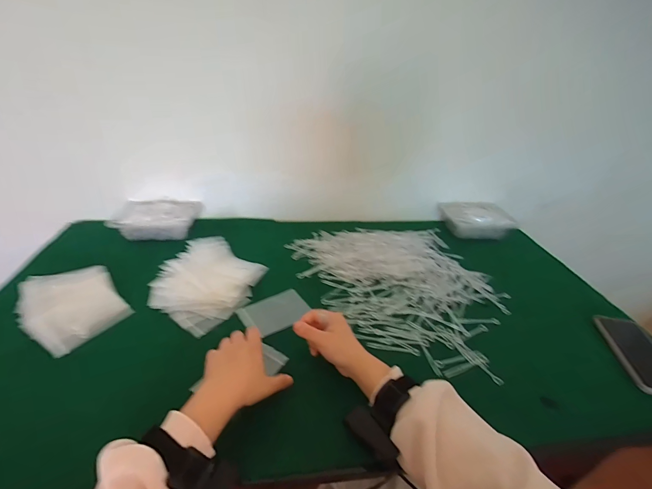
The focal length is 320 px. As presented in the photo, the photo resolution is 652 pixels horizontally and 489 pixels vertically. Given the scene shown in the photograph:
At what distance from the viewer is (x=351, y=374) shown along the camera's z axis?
44.5cm

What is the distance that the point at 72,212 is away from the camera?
0.84 meters

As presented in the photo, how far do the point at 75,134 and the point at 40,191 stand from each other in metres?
0.18

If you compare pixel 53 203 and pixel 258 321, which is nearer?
pixel 258 321

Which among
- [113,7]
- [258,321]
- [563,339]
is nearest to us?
[258,321]

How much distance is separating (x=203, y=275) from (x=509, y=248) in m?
0.77

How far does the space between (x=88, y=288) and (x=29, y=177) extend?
1.448ft

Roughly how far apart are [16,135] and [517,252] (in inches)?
49.25

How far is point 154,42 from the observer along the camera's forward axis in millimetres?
784

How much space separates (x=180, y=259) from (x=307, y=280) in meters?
0.26

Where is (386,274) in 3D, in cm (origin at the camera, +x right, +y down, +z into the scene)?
(12.9, 6.4, 67.7)

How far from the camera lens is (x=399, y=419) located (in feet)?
1.23

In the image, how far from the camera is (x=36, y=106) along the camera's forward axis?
71.9cm

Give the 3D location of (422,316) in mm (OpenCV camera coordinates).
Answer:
(182, 135, 591)

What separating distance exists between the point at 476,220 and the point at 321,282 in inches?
17.95

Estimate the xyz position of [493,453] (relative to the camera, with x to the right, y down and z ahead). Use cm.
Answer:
(18.1, 22.5, 34.1)

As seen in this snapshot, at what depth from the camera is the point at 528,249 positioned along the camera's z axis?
828 millimetres

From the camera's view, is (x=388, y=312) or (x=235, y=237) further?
(x=235, y=237)

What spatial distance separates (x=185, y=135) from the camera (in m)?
0.90

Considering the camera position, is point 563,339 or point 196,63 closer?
point 563,339

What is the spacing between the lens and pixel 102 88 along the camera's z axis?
2.547ft

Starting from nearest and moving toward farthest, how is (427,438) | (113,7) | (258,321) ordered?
1. (427,438)
2. (258,321)
3. (113,7)

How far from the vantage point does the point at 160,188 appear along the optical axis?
90.4 centimetres
